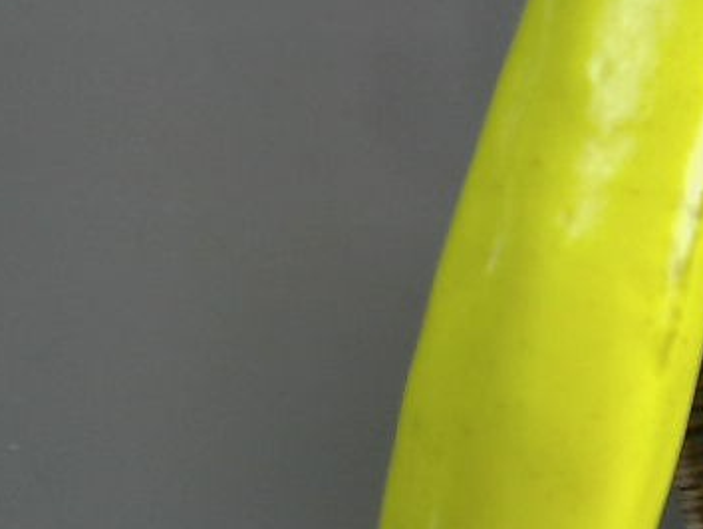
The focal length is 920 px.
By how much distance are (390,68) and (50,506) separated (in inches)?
10.48

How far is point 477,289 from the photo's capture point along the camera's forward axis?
0.124 metres

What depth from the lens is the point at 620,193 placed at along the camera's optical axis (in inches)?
4.60

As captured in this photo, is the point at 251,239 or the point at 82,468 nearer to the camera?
the point at 251,239

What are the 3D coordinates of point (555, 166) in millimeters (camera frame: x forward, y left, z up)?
(120, -27, 13)

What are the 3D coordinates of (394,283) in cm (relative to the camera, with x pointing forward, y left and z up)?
(38.7, -1.8, -0.8)

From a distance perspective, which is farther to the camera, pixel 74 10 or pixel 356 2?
pixel 74 10

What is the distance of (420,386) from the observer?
0.130 m

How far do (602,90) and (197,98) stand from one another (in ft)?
1.053

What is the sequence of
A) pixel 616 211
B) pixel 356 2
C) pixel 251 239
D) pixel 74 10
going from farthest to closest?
pixel 74 10, pixel 251 239, pixel 356 2, pixel 616 211

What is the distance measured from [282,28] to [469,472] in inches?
12.27

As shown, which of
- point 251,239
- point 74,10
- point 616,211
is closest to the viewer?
point 616,211

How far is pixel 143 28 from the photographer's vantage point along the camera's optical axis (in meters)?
0.427

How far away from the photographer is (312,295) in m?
0.402

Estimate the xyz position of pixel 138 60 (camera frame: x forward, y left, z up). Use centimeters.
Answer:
(43.0, 10.0, 9.5)

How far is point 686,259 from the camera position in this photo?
118 mm

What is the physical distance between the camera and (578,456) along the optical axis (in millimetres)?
116

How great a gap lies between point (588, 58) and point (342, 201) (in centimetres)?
27.5

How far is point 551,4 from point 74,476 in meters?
0.389

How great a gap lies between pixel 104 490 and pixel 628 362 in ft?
1.238

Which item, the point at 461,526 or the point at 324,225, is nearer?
the point at 461,526

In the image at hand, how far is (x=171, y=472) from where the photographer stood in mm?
435

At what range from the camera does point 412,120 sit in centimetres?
38.0
